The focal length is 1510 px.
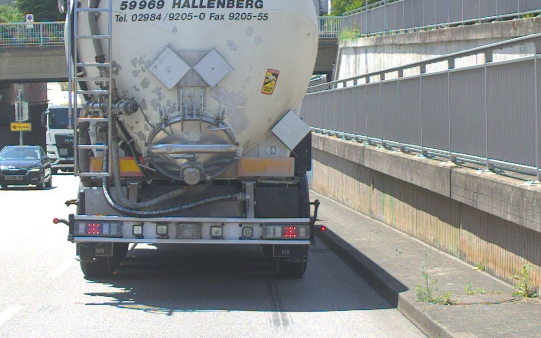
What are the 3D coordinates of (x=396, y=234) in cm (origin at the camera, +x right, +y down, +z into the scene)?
(185, 95, 2223)

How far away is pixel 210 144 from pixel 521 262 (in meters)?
3.12

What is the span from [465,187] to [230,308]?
422cm

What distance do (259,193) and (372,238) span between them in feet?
23.1

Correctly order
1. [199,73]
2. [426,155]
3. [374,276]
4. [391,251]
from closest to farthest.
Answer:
[199,73] < [374,276] < [391,251] < [426,155]

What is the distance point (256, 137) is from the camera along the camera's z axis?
14438 mm

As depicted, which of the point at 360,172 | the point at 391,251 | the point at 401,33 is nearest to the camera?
the point at 391,251

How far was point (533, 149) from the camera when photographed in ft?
45.9

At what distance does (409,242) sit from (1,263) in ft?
18.1

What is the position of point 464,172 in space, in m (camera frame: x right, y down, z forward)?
(2.19, 0.04, 17.08)

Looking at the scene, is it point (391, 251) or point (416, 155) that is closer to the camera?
point (391, 251)

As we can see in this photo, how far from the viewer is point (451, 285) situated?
47.4 feet

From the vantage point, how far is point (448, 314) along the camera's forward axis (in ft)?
40.1

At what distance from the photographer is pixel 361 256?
1908 centimetres

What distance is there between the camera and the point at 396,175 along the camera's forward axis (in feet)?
80.9

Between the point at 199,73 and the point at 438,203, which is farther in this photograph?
the point at 438,203

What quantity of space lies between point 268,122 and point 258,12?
1079 mm

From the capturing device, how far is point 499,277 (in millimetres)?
15247

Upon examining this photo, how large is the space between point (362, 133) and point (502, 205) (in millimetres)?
16909

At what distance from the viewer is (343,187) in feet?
116

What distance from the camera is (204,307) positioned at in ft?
45.8

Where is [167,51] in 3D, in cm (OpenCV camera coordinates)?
(-96, -109, 1404)

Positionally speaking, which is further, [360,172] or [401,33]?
[401,33]
